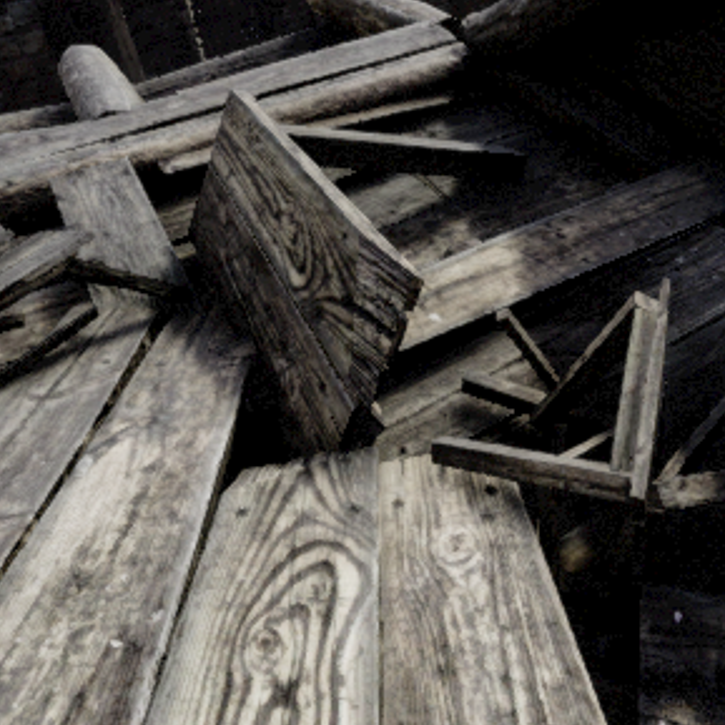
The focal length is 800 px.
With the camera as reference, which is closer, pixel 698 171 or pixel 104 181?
pixel 698 171

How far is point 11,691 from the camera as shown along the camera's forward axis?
147 centimetres

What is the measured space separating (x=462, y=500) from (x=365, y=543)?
0.28m

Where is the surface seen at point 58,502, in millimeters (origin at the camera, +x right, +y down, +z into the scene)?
(-688, 301, 2000)

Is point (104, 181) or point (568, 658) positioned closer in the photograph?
point (568, 658)

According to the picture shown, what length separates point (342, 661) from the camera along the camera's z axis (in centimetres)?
150

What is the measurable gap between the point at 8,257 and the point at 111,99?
226cm

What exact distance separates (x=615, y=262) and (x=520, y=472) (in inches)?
53.9

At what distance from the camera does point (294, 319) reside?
101 inches

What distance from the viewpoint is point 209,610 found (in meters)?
1.63

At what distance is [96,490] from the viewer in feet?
6.69

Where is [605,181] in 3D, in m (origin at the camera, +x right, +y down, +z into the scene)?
(1.20, -0.89, 3.75)

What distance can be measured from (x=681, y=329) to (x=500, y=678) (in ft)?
5.33

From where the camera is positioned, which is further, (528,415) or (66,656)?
(528,415)

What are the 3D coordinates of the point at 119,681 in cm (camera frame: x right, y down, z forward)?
(-39, 51, 148)

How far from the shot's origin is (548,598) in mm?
1638

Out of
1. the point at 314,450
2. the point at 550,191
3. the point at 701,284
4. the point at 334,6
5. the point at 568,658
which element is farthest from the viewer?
the point at 334,6

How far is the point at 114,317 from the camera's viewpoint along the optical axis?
3250mm

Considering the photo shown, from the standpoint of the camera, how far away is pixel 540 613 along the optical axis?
5.27ft

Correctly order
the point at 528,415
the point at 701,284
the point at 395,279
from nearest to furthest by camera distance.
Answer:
the point at 395,279, the point at 528,415, the point at 701,284

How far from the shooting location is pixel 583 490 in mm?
1789

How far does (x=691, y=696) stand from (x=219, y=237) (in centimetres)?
235

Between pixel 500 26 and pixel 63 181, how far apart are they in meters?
2.42
